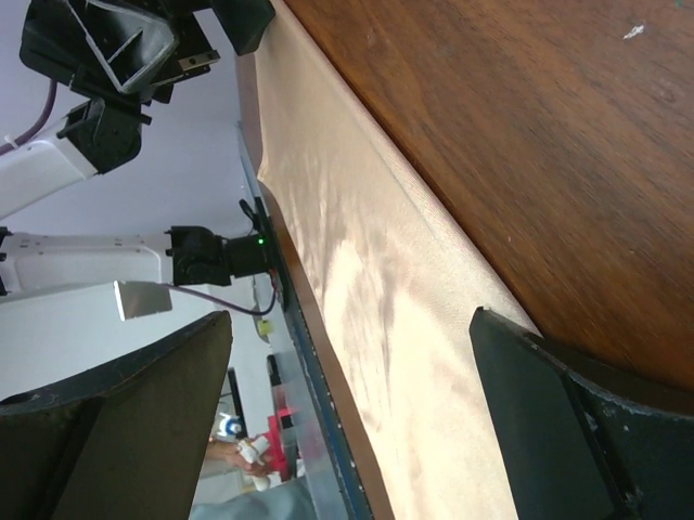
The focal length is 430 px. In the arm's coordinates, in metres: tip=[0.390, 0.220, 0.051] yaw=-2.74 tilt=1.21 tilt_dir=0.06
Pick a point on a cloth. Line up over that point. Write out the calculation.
Cloth: pixel (398, 278)
Spot straight below the gripper: (457, 291)
Error right in the image ≈ -0.051 m
Error up in the image ≈ -0.026 m (measured parallel to the ground, though from here the point appears above the landing spot)
Image right, in the arm's axes = (cos(yaw), sin(yaw)) = (cos(-2.74), sin(-2.74)) = (-0.920, -0.391)
Image up, in the arm's axes = (-sin(yaw), cos(yaw)) = (0.391, -0.920)
Move = error right * image right + error up * image up = -0.051 * (-0.920, -0.391) + (-0.026) * (0.391, -0.920) = (0.037, 0.044) m
Target = tip + move = (0.390, 0.220) + (0.037, 0.044) = (0.427, 0.264) m
Length of the move = sqrt(0.037^2 + 0.044^2) = 0.057 m
Already lined up (within 0.02 m)? 0.057 >= 0.02, so no
